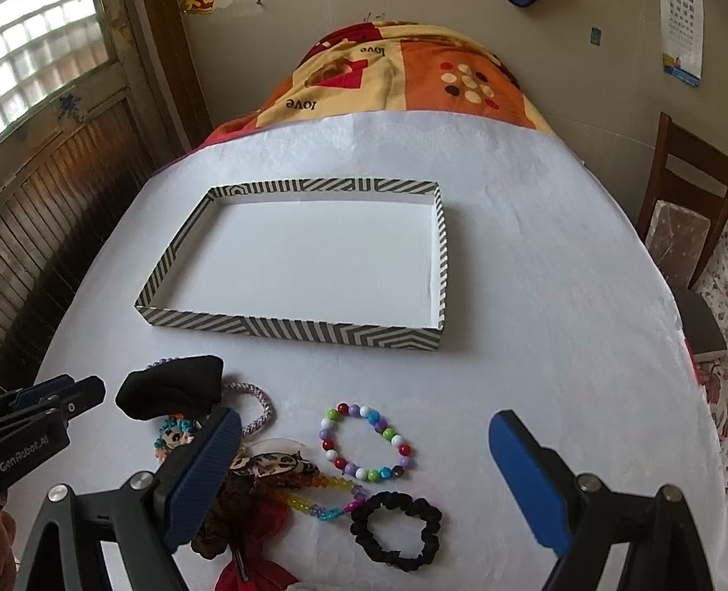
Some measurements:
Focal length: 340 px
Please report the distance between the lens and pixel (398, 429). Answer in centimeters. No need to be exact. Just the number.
25
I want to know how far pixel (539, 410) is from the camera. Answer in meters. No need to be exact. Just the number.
0.25
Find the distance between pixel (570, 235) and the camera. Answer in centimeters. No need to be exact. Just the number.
38
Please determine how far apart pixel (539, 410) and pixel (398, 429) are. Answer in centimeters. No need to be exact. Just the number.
13
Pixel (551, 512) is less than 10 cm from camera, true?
Yes.
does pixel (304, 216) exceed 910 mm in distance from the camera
No.
